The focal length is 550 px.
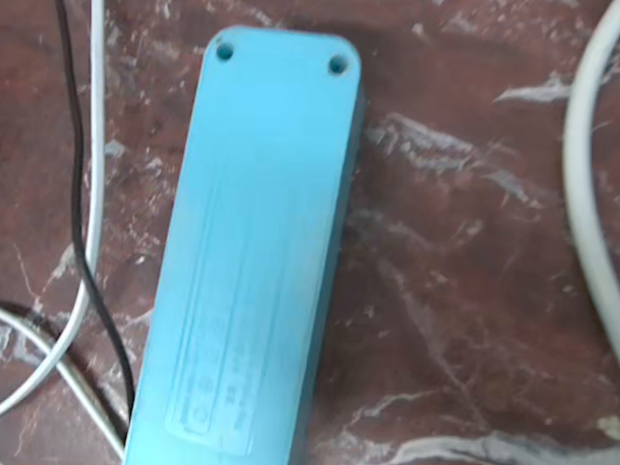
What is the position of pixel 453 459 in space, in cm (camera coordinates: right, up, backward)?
(4.4, -6.7, -17.8)

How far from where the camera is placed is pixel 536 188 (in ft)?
0.593

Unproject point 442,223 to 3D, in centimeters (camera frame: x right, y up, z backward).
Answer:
(4.3, 0.3, -18.5)

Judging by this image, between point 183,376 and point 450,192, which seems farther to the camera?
point 450,192

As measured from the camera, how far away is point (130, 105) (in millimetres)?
209

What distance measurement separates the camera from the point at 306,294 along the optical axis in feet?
0.528

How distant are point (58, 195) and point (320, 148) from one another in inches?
4.48

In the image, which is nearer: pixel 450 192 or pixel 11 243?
pixel 450 192

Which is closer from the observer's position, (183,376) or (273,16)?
(183,376)

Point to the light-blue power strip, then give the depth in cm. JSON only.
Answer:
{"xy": [243, 286], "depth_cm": 16.4}

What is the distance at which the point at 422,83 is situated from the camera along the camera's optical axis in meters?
0.190

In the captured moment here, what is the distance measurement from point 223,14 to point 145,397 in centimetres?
13.2

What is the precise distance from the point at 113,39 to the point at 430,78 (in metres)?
0.124

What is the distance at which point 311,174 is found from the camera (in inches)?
6.46

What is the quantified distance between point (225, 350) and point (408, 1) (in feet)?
0.416

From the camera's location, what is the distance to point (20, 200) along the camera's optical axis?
0.214m

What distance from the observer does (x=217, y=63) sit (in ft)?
0.564

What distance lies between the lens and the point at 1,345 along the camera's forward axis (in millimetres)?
210
